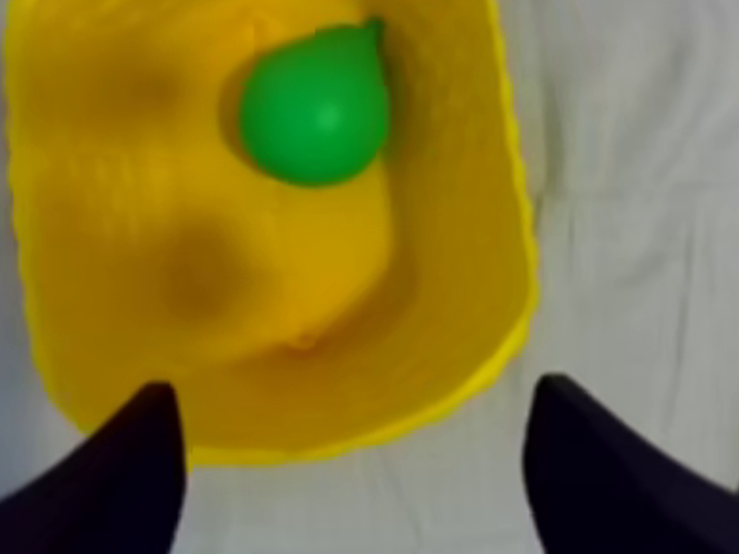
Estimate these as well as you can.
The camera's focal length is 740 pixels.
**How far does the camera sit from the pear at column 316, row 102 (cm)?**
31.1 cm

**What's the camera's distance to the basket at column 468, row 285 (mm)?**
309 mm

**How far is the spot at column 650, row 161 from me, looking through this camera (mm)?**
380 mm

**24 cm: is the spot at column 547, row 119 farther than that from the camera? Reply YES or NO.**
YES

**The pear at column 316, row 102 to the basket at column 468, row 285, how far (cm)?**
10.2 cm

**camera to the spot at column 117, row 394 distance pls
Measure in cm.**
26.8 cm

